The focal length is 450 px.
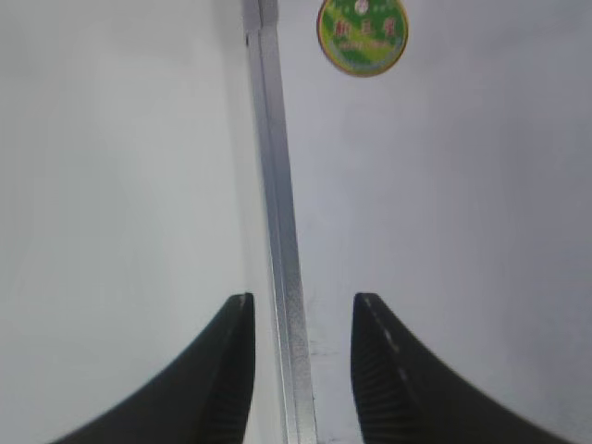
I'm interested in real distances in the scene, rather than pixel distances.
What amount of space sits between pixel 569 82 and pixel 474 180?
0.088 metres

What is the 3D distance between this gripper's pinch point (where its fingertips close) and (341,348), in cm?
15.7

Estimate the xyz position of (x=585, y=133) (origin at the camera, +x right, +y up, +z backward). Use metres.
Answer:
(0.182, 0.046, -0.289)

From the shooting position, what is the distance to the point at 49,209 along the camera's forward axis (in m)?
0.257

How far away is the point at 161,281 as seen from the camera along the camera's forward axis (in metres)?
0.263

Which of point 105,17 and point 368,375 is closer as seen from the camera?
point 368,375

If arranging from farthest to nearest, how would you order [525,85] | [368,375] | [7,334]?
[525,85] → [7,334] → [368,375]

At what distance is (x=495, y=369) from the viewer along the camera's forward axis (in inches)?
10.94

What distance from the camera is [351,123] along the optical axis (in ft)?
0.890

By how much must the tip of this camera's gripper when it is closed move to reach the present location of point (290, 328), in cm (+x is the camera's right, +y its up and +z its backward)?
(-0.6, -3.5, -14.4)

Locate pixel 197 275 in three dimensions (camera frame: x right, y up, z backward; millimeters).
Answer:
(-58, -40, -266)

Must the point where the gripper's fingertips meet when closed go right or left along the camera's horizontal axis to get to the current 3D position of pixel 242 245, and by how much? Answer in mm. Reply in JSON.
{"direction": "left", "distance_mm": 34}

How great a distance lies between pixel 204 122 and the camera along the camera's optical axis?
0.269m

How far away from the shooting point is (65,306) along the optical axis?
0.842 ft

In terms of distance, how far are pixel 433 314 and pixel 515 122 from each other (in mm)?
129

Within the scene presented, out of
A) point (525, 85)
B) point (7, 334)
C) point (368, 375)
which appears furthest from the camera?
point (525, 85)

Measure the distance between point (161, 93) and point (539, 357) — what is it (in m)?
0.278

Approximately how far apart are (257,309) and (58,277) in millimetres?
113

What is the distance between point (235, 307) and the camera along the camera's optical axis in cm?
10.6

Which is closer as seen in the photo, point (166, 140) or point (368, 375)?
point (368, 375)

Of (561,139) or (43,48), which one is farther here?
(561,139)

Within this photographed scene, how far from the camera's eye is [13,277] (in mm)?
254

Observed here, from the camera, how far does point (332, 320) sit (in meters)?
0.267

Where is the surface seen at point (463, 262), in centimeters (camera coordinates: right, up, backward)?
(10.2, -3.4, -27.7)

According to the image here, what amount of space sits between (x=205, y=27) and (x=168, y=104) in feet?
0.168

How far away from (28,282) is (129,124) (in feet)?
0.342

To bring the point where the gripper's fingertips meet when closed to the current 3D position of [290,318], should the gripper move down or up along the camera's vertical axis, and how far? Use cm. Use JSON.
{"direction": "down", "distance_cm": 3.0}
